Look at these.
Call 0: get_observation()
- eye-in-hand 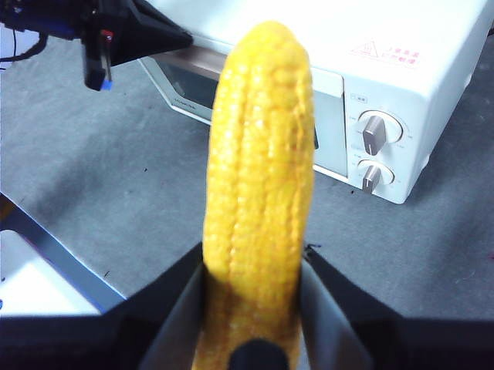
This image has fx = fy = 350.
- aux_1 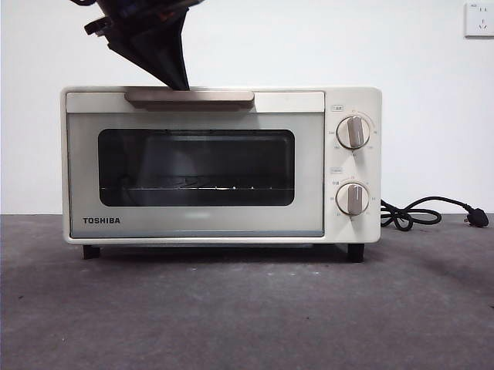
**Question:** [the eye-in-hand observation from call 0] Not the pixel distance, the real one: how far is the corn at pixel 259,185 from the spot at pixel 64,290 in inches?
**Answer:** Roughly 18.1 inches.

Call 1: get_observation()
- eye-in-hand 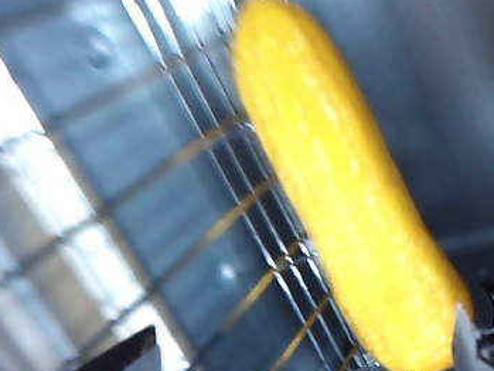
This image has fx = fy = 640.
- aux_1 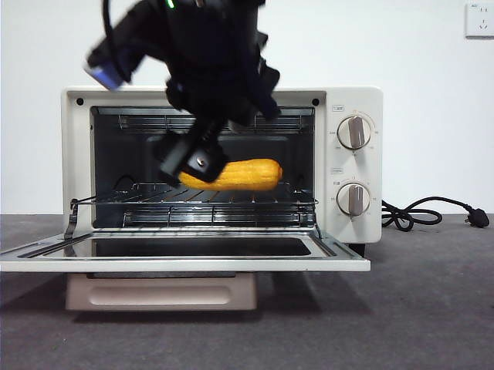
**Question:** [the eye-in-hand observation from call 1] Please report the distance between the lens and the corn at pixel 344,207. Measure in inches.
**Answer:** Roughly 7.8 inches.

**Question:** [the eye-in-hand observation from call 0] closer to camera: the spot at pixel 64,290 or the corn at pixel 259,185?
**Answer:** The corn at pixel 259,185.

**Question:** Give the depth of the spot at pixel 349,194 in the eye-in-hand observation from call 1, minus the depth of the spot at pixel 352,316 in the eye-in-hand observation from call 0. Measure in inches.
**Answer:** 4.6 inches.

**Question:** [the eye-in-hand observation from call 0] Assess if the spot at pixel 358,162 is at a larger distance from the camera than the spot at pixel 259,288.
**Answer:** Yes.

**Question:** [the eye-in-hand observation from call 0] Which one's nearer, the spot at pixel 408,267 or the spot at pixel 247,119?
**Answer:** The spot at pixel 247,119.

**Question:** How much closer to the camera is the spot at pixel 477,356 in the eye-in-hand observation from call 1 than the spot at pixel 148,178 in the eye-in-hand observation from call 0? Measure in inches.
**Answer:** 17.2 inches.

